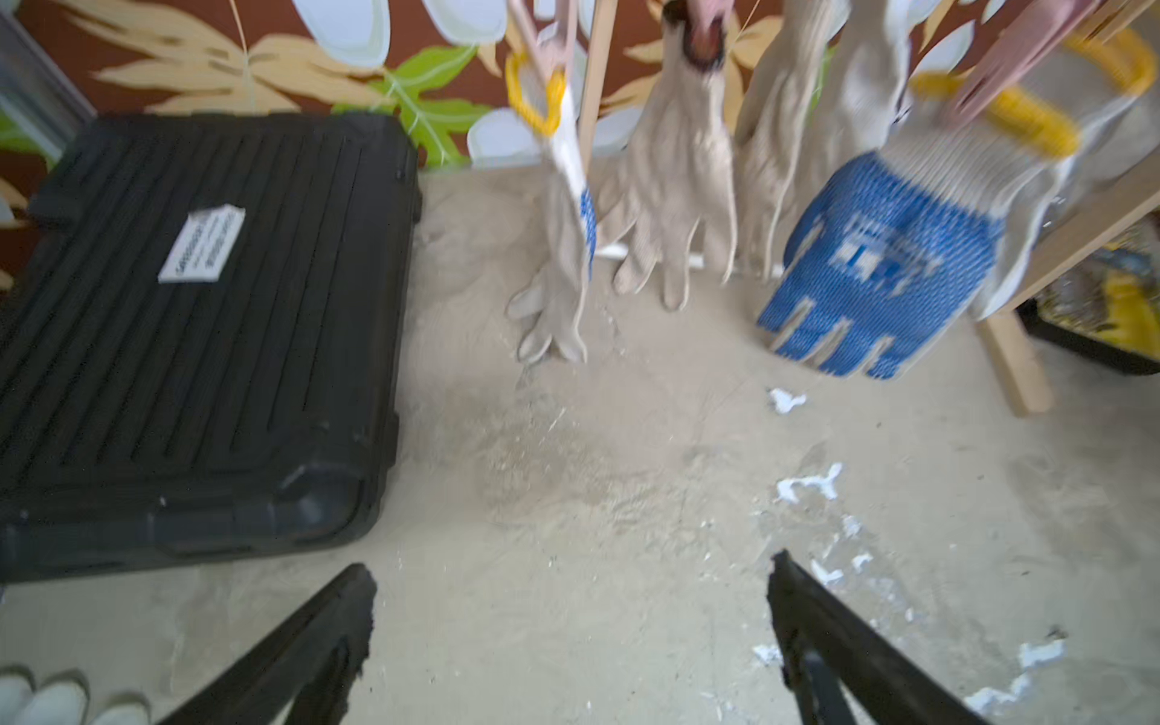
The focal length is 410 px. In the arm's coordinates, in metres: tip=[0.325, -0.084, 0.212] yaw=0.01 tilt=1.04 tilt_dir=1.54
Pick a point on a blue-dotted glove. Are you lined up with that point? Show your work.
Blue-dotted glove: at (888, 252)
Going straight down, the gripper lands at: (557, 616)
Gap right in the image ≈ 0.207 m
Gap up in the image ≈ 0.184 m
Image right, in the arm's axes = (cos(yaw), sin(yaw)) = (cos(0.01), sin(0.01)) = (1.000, 0.010)
Image up, in the arm's axes = (-sin(yaw), cos(yaw)) = (-0.010, 1.000)
Move = gap right × image right + gap up × image up = 0.207 × (1.000, 0.010) + 0.184 × (-0.010, 1.000) = (0.205, 0.186) m
Goal = tip + move = (0.325, -0.084) + (0.205, 0.186) = (0.530, 0.102) m
Distance to move = √(0.205² + 0.186²) = 0.277 m
Lined up (within 0.02 m)? 0.277 ≥ 0.02, so no
